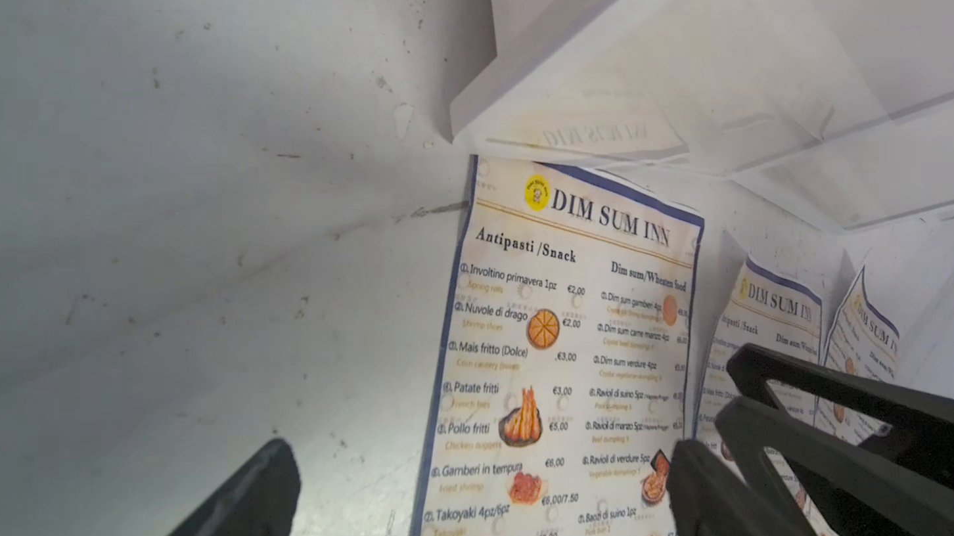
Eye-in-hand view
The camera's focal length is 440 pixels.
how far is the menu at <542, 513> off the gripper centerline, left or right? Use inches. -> 0.8 inches to the right, more or less.
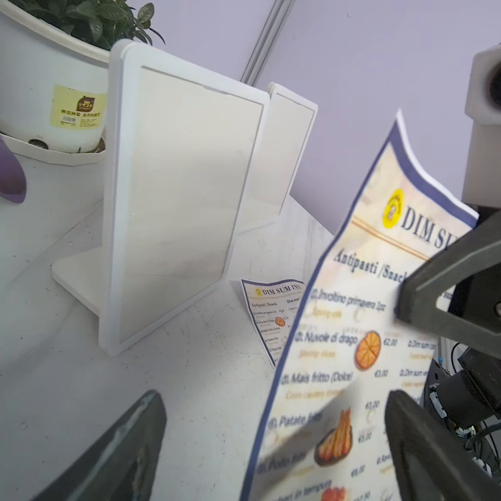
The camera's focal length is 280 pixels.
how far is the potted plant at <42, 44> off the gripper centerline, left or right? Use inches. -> 9.5 inches to the left, more or less.
